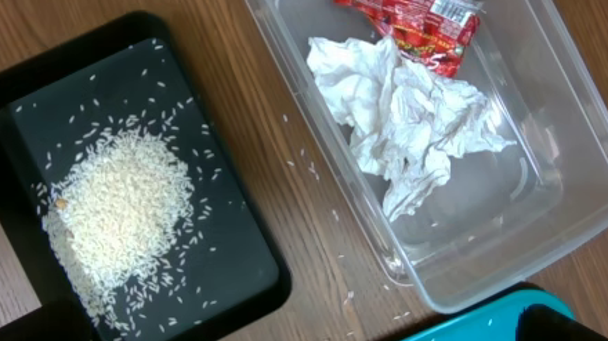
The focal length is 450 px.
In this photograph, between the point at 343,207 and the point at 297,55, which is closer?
the point at 297,55

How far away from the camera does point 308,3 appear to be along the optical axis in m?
0.41

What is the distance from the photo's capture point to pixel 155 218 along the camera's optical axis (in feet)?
1.30

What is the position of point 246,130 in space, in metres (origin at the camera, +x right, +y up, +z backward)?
(-0.052, 0.036, -0.407)

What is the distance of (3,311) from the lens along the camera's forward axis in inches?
15.22

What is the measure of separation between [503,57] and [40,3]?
0.42 metres

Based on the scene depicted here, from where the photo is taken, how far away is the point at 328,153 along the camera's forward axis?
0.41 meters

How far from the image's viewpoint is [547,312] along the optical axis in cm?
8.7

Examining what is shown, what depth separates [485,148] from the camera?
39.8 centimetres

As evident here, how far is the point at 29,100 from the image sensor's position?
389mm

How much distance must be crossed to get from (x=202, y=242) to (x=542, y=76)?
0.33 metres

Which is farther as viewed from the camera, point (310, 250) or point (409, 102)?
point (310, 250)

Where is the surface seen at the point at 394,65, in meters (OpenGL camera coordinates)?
(0.076, 0.089, -0.378)

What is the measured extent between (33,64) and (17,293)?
7.77 inches

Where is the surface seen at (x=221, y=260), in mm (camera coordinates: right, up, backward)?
(-73, -80, -402)

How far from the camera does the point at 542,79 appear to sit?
0.38 meters

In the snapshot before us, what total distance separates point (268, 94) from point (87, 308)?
0.25 meters

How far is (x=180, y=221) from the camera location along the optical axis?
39.8cm

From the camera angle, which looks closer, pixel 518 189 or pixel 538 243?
pixel 538 243

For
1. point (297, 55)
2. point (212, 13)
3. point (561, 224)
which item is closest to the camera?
point (297, 55)

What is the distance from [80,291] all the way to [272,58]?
0.27 meters

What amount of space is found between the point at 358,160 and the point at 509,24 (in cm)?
17.5

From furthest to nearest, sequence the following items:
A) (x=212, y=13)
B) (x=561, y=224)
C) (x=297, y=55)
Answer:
(x=212, y=13)
(x=561, y=224)
(x=297, y=55)
